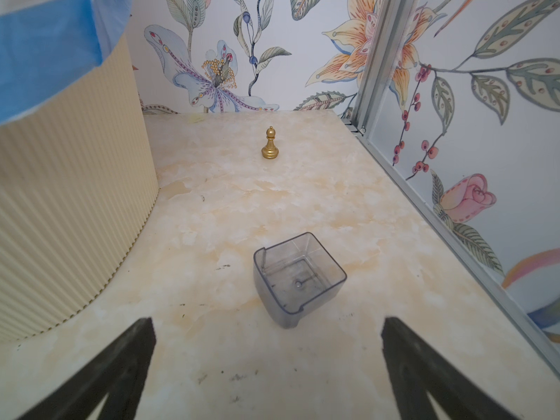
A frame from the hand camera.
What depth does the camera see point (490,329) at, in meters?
around 0.201 m
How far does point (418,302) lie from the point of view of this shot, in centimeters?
around 21.1 cm
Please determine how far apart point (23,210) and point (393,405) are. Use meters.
around 0.242 m
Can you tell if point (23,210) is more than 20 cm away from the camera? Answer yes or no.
no
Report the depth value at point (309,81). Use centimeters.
around 44.5 cm
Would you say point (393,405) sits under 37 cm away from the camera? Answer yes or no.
yes
